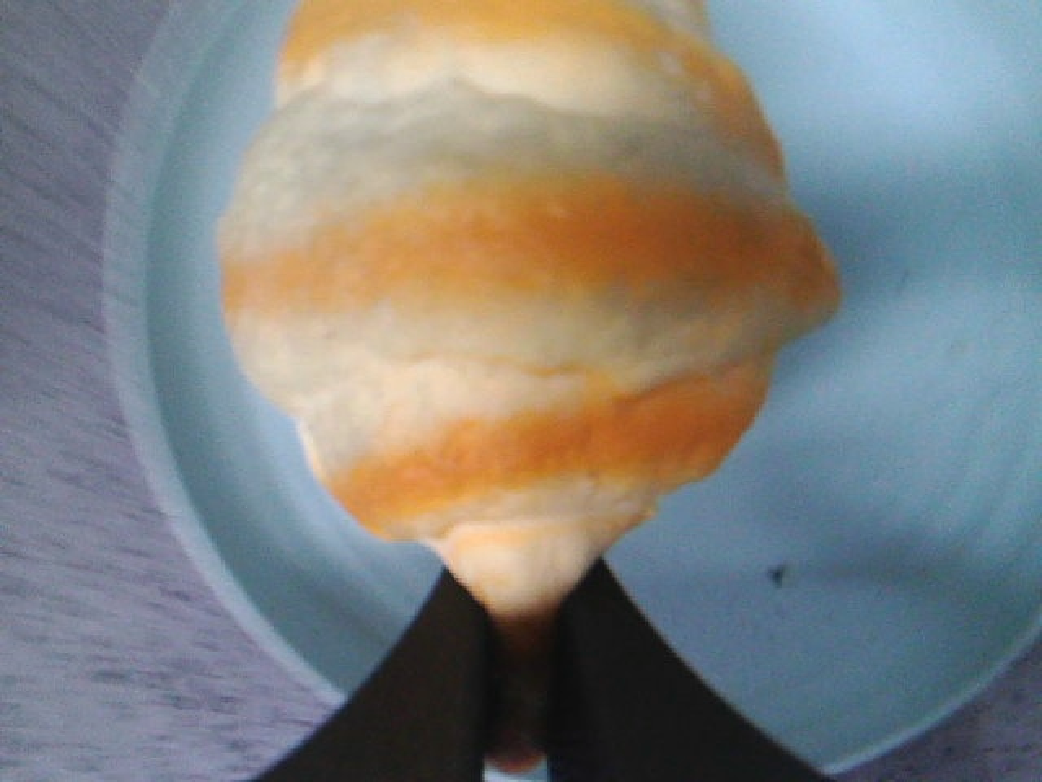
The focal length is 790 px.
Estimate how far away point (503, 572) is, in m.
0.09
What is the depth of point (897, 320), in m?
0.18
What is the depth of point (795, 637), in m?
0.17
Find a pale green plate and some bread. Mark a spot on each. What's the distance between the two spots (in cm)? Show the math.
Pale green plate: pixel (912, 489), depth ~ 17.8 cm
Bread: pixel (523, 279), depth ~ 9.0 cm
Gap in the image plane ~ 9.3 cm
Depth gap = 17.8 - 9.0 = 8.8 cm
Distance = sqrt(gap in the image plane**2 + depth gap**2) = sqrt(9.3**2 + 8.8**2) = 12.8 cm
